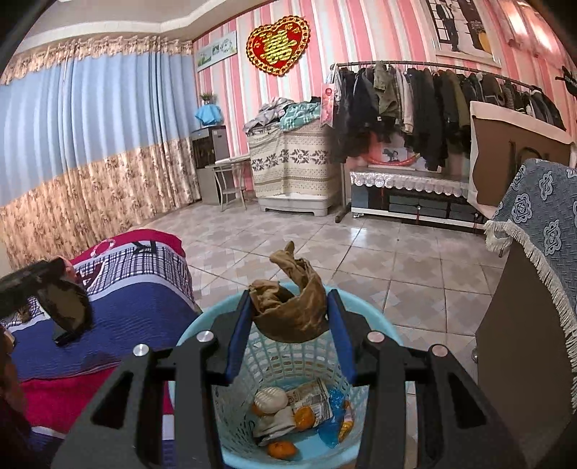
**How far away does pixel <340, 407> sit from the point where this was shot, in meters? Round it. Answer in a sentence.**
The scene depth at pixel <340, 407> is 0.3m.

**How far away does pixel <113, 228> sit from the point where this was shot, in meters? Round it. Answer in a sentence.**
The scene depth at pixel <113, 228> is 2.0m.

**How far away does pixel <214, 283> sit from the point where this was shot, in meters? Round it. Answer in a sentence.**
The scene depth at pixel <214, 283> is 1.2m.

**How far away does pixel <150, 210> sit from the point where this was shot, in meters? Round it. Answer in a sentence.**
The scene depth at pixel <150, 210> is 2.4m.

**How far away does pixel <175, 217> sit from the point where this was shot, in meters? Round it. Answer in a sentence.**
The scene depth at pixel <175, 217> is 2.5m.

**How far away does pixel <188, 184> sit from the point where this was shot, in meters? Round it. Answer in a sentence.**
The scene depth at pixel <188, 184> is 2.8m.

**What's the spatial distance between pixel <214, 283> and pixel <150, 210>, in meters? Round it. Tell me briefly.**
Straight-line distance, pixel <214, 283> to pixel <150, 210>: 1.9m.

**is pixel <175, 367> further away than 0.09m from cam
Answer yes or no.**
No.

